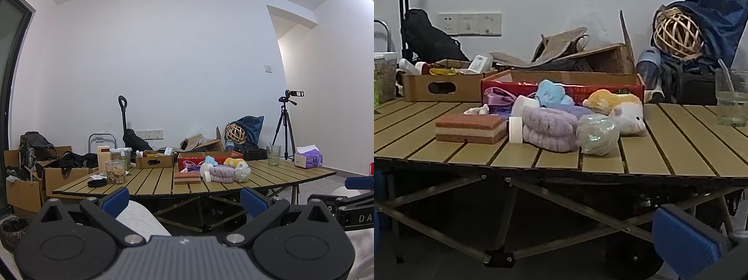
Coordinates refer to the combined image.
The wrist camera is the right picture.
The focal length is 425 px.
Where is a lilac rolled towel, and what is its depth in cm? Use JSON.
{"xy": [548, 128], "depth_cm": 60.1}
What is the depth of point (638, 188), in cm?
61.9
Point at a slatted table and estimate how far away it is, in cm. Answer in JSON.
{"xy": [715, 147], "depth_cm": 60.9}
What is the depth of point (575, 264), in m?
1.182
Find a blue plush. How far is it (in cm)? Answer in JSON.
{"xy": [553, 91], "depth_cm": 77.0}
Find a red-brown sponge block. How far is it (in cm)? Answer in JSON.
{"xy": [472, 128], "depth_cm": 66.1}
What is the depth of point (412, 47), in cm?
143.2
